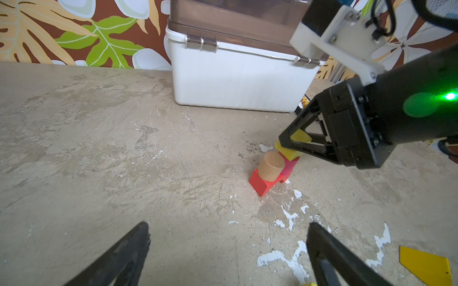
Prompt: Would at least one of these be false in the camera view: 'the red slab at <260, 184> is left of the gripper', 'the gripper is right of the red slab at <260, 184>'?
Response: yes

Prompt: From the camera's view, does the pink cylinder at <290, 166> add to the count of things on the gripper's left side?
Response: no

